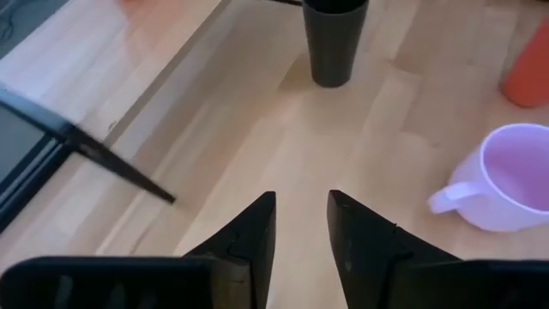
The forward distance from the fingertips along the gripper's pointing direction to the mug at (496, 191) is 116 millimetres.
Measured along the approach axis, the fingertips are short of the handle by 138 millimetres.
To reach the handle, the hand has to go right.
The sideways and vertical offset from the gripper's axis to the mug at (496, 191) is 178 millimetres to the right and 53 millimetres down.
